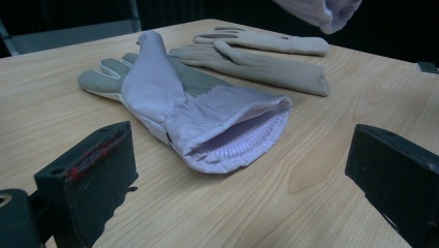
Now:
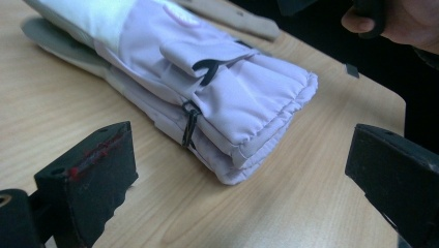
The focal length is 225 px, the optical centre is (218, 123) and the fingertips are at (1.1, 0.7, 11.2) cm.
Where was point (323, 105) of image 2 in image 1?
[396, 108]
